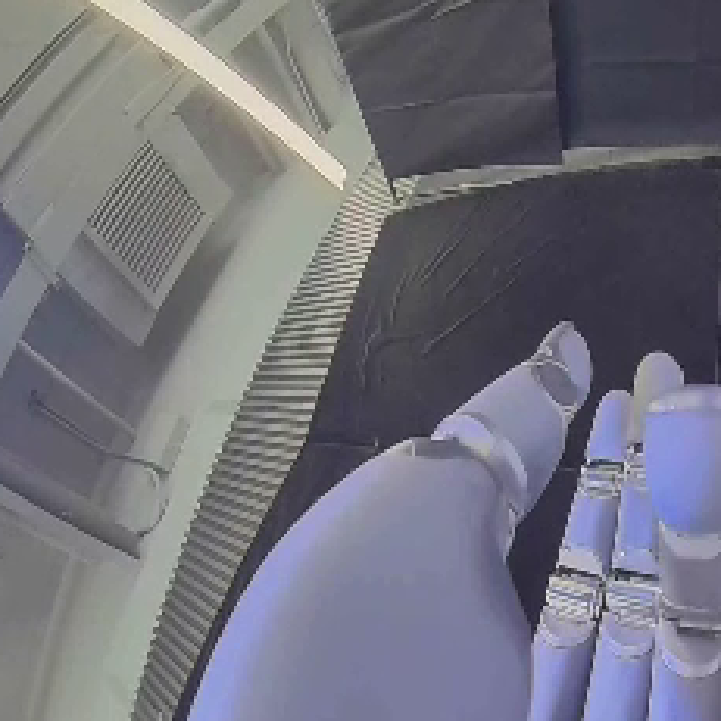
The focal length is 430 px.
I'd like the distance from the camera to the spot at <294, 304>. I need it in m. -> about 1.689 meters
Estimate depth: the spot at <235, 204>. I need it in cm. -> about 242.4 centimeters
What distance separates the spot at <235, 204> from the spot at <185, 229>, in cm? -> about 40.4 centimeters
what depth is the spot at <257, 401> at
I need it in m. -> about 1.511 meters
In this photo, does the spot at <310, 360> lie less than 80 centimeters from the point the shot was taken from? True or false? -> false
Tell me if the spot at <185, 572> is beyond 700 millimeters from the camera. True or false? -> true
